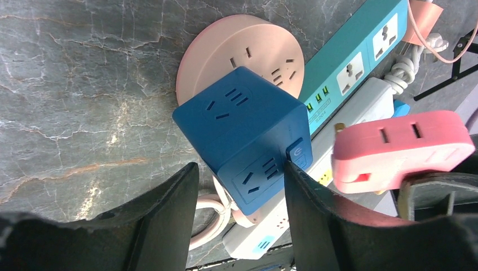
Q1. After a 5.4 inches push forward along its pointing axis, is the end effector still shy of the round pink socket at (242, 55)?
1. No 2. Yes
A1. 1

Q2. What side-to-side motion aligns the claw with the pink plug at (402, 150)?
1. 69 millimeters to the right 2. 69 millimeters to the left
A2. 1

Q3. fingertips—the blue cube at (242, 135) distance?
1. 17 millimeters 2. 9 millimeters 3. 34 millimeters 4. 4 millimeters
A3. 3

